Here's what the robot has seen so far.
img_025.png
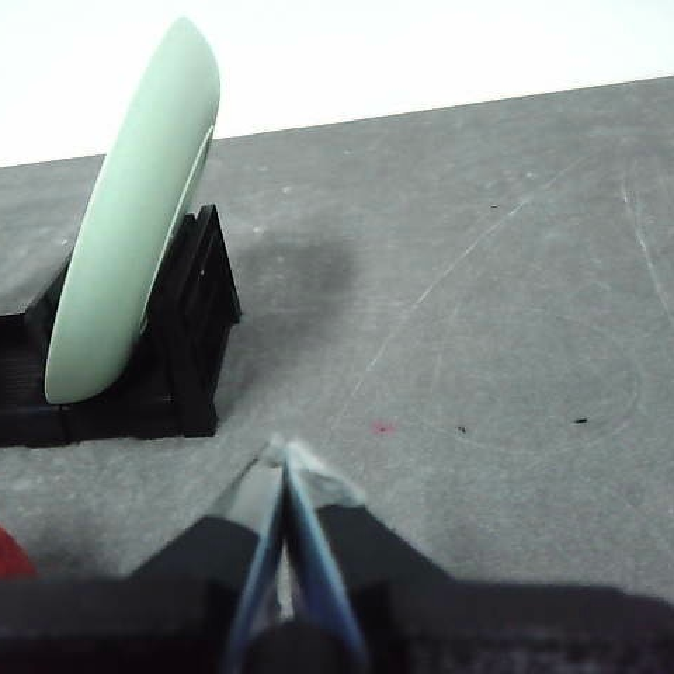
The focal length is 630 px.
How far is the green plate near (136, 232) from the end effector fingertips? 13.5 centimetres
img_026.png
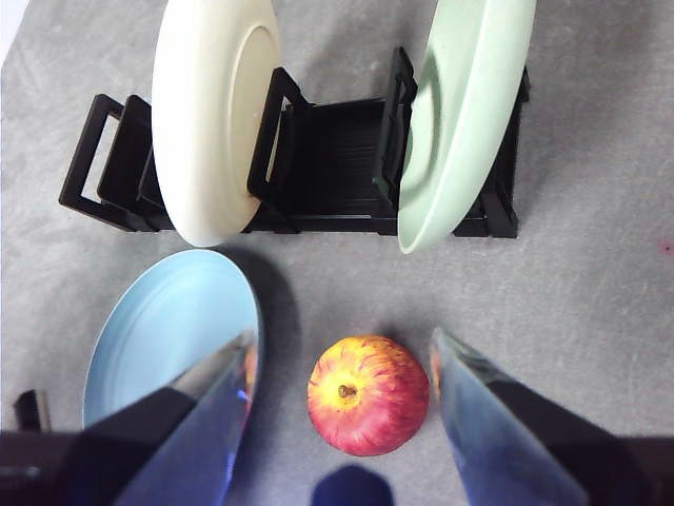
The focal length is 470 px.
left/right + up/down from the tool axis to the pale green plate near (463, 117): 4.6 centimetres to the right, 5.4 centimetres up
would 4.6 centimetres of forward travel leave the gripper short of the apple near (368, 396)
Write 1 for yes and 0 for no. 1
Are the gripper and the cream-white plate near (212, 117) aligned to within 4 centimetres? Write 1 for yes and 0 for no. 0
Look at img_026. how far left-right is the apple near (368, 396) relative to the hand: 1.3 centimetres to the right
